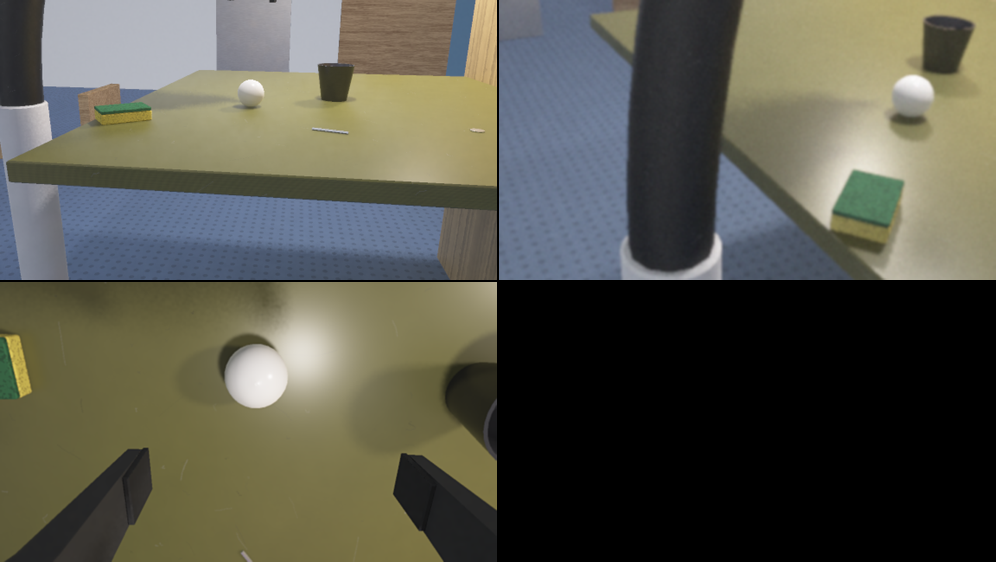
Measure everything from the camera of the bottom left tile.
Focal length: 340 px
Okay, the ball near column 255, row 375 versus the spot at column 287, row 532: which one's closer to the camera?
The ball near column 255, row 375

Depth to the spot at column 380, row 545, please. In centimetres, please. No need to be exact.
Around 40 centimetres

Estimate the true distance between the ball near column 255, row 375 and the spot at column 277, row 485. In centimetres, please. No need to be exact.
Around 15 centimetres

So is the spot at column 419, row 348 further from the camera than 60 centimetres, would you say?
No

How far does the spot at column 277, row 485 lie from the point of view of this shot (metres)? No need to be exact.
Around 0.38 metres

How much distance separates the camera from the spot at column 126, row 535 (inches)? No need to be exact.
Around 16 inches

